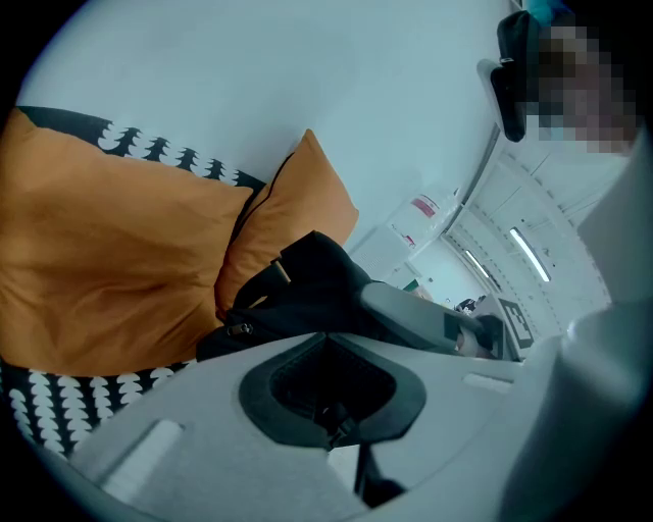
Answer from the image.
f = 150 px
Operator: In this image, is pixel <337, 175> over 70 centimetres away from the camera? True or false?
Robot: false
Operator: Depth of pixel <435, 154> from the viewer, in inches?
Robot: It's about 33.0 inches away.
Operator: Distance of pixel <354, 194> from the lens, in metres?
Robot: Approximately 0.734 metres.
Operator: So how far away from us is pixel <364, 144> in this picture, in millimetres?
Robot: It's roughly 523 millimetres from the lens.
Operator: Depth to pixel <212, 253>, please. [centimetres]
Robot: The depth is 26.4 centimetres.
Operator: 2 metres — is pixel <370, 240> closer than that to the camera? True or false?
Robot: true
